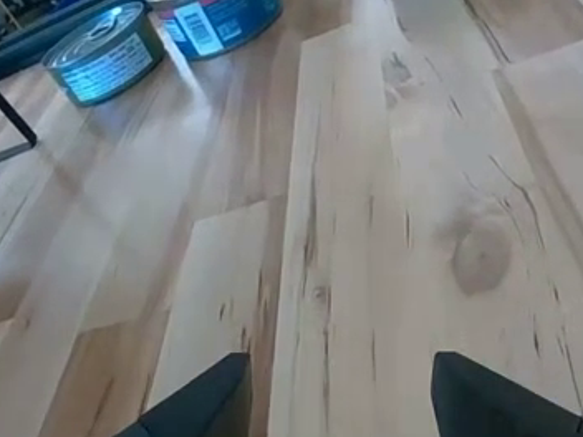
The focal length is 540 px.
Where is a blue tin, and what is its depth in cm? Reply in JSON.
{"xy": [214, 15], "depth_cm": 33.2}
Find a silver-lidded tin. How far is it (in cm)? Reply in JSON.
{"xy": [106, 55], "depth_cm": 36.4}
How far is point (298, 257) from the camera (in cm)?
19.0
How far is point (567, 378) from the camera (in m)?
0.125
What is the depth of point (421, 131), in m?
0.211
